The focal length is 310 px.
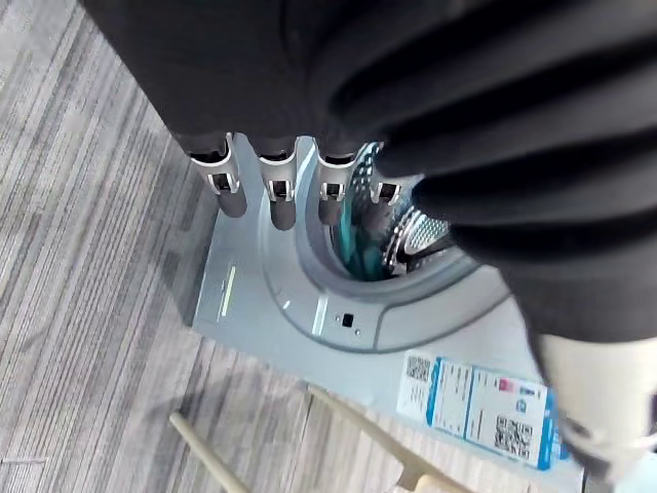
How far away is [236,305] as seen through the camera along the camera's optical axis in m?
0.56

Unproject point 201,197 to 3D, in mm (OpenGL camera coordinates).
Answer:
(-282, 124, -648)

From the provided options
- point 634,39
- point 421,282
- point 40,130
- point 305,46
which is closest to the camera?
point 634,39

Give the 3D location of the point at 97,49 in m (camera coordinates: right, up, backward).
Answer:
(-0.402, 0.347, -0.516)

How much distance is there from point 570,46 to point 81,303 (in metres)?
0.68

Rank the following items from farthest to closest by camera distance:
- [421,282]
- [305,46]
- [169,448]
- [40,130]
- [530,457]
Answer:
[169,448]
[40,130]
[421,282]
[530,457]
[305,46]

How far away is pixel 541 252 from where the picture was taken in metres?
0.06

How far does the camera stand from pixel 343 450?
102.4 cm

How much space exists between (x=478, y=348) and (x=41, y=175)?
2.155 feet

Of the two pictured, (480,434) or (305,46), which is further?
(480,434)

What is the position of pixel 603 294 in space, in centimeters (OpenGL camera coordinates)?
(5.4, -0.8, -6.3)

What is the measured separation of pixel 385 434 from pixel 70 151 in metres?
0.79

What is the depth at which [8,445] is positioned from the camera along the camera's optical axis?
1.548ft

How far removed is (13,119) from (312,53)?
25.20 inches

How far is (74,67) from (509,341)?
2.379 ft

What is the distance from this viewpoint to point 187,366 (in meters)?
0.66

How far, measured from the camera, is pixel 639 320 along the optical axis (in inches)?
2.50

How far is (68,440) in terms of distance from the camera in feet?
1.72

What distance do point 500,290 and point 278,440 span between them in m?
0.79

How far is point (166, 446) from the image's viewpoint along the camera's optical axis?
2.094 feet

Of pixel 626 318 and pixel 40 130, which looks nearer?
pixel 626 318

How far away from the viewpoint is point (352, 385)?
0.35 metres

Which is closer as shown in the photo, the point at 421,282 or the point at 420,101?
the point at 420,101
